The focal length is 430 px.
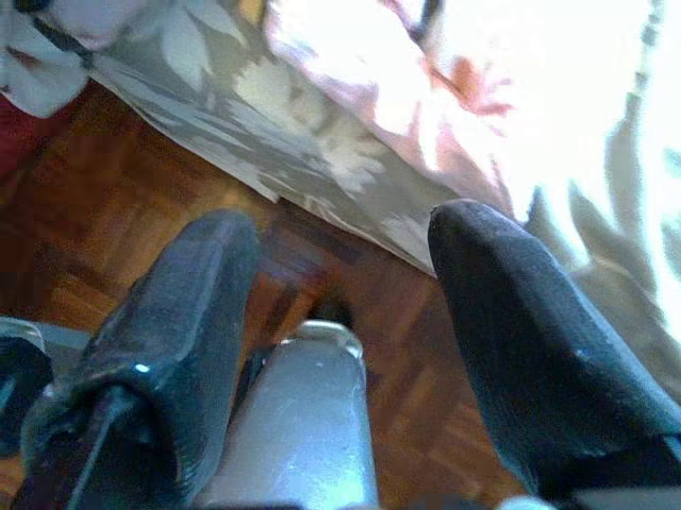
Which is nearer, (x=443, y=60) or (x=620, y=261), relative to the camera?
(x=443, y=60)

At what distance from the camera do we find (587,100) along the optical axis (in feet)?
0.789

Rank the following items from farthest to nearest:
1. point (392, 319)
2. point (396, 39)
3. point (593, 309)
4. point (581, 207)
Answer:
1. point (392, 319)
2. point (581, 207)
3. point (396, 39)
4. point (593, 309)

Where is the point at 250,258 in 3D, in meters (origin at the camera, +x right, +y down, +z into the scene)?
(-0.019, 0.002, 0.096)

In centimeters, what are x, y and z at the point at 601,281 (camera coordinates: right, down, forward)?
(18.2, 2.2, 28.8)

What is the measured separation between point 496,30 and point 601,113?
8.4 cm

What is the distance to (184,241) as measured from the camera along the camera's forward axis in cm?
7.5

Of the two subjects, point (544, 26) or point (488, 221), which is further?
point (544, 26)

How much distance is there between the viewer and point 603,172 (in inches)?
9.81

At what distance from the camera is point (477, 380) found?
7.8 cm

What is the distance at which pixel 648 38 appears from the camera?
0.237m

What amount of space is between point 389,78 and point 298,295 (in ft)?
1.634

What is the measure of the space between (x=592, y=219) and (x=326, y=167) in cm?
19.3

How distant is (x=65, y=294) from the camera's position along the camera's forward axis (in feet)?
2.308

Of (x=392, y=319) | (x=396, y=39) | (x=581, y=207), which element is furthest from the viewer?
(x=392, y=319)

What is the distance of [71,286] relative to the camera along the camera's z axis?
2.307 feet

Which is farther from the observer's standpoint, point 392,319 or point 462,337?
point 392,319

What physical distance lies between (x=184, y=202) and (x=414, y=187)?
494 mm

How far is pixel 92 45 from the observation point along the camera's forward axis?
271mm

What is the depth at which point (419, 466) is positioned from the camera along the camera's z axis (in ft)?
2.332

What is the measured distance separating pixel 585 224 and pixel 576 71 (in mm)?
91

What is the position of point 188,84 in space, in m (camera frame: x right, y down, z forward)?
(-0.105, -0.118, 0.305)

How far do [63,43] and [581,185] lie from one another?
34.6cm
